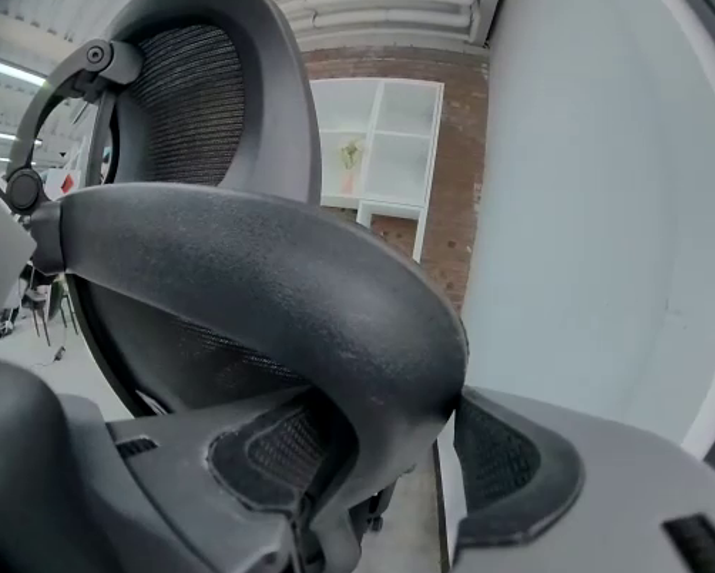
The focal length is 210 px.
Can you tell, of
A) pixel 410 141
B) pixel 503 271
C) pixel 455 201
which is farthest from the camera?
pixel 455 201

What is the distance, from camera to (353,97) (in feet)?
3.236

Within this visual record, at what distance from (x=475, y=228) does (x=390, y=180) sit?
0.552 metres

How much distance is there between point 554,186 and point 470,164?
0.808m

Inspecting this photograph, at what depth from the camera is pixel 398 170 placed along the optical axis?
1069 millimetres

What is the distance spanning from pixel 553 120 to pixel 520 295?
0.543m

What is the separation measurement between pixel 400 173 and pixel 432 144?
0.264m

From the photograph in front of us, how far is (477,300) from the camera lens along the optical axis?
0.927 meters

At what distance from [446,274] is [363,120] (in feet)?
3.406

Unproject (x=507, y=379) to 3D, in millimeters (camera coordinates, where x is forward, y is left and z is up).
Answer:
(523, -440, -285)

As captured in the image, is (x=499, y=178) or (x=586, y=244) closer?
(x=586, y=244)

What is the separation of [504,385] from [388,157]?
1.157 meters

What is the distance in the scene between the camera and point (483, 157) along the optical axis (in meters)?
1.022

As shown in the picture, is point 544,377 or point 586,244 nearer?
point 586,244

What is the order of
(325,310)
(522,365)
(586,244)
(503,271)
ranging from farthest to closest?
1. (503,271)
2. (522,365)
3. (586,244)
4. (325,310)

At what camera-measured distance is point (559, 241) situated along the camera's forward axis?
0.379m

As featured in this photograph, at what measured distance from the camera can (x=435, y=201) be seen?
3.714ft

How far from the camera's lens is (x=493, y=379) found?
2.033 feet

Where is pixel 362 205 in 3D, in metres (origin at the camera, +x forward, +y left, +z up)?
(0.937, -0.018, 0.363)

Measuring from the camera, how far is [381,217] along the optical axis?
119.9 centimetres

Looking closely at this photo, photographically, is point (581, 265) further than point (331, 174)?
No

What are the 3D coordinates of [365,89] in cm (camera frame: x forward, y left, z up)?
(90.7, -0.9, 104.8)

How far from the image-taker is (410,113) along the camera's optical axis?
3.302 feet
